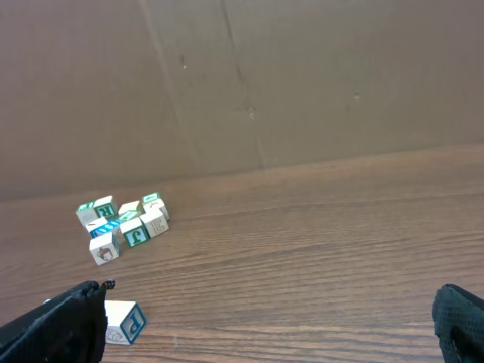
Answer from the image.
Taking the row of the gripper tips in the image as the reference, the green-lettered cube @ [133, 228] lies above it.
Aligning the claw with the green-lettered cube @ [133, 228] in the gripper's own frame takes 21 cm to the left and 19 cm down.
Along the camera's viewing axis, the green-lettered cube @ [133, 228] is 48 cm out.
